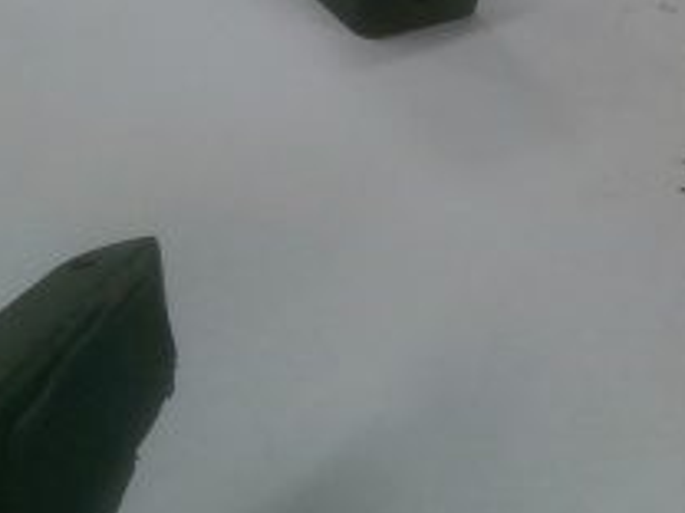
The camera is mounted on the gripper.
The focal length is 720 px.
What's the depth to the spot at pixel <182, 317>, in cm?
17.2 cm
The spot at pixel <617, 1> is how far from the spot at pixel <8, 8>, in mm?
248 mm
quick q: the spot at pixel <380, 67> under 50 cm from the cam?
yes
